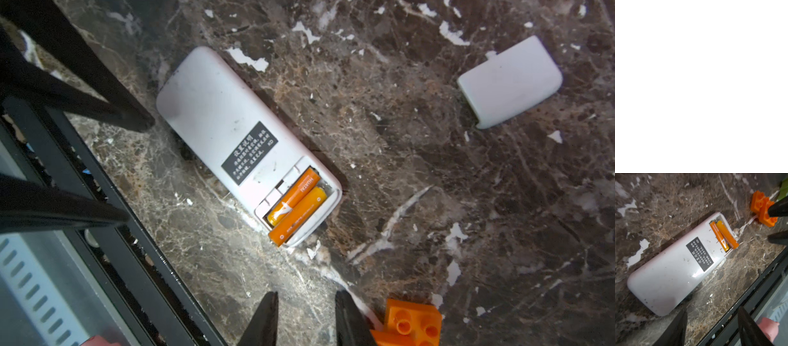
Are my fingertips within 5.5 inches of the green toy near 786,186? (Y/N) N
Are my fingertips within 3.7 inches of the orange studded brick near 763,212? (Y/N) N
